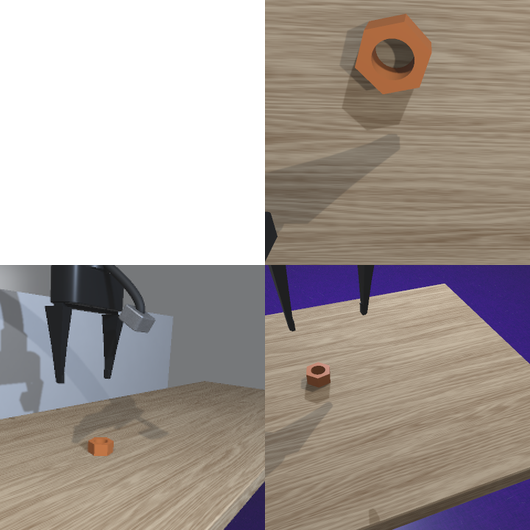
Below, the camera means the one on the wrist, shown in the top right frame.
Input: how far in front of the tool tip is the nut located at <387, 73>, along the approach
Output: 0.112 m
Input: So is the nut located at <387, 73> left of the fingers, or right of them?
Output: Left
